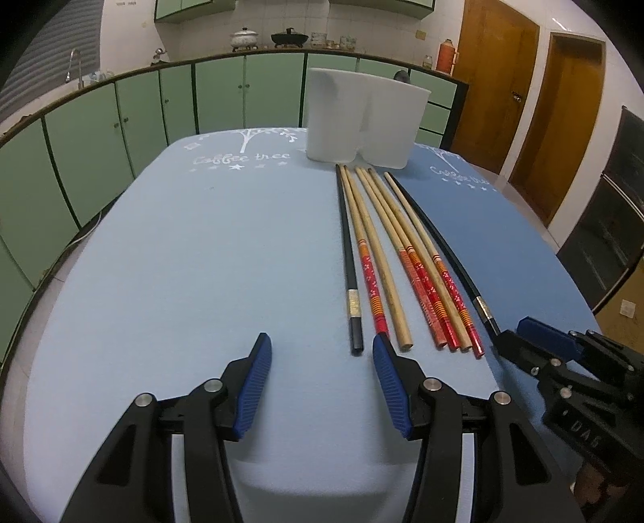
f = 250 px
From this vantage point, how far off is the white holder at (362, 117)?
A: 42.7 centimetres
B: 25.3 centimetres
C: 71.9 centimetres
D: 15.0 centimetres
Answer:
B
Is the spot at pixel (515, 267) nearer to the camera than the table at (181, 262), or the other way round?
A: the spot at pixel (515, 267)
B: the table at (181, 262)
Answer:
B
Range to the spot at pixel (448, 182)?
A: 66.3 centimetres
B: 30.9 centimetres
Answer:
B
